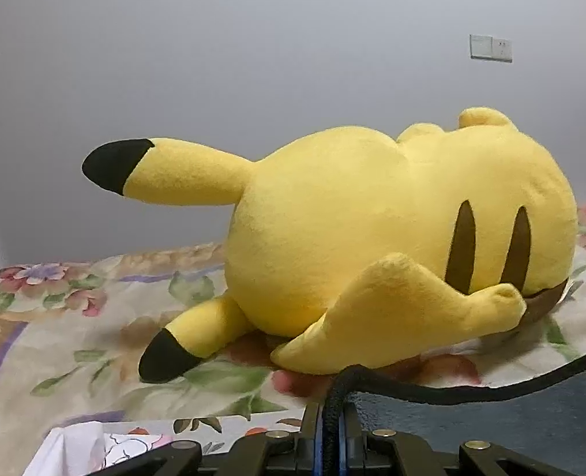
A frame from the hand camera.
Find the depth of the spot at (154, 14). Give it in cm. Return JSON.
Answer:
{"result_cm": 128.0}
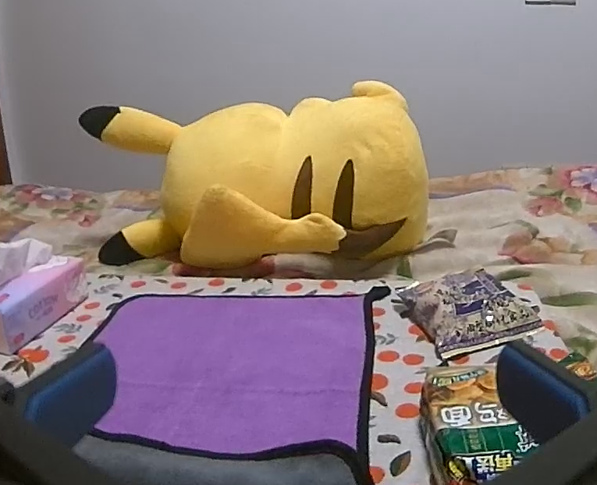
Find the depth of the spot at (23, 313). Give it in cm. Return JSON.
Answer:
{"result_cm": 58.1}
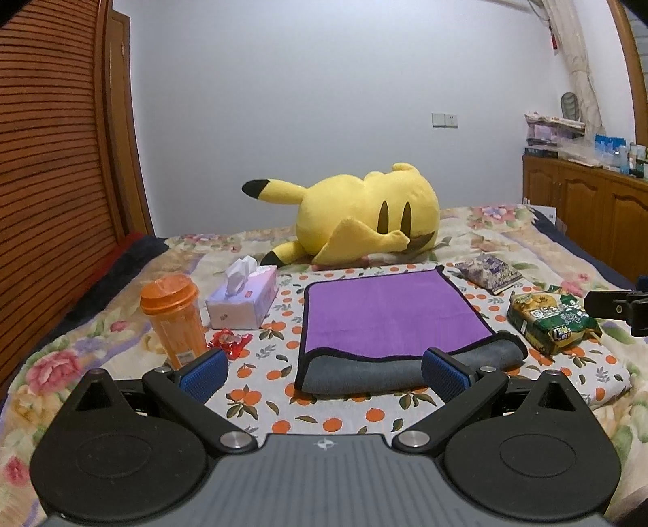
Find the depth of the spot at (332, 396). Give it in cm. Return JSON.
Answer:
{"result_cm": 35.0}
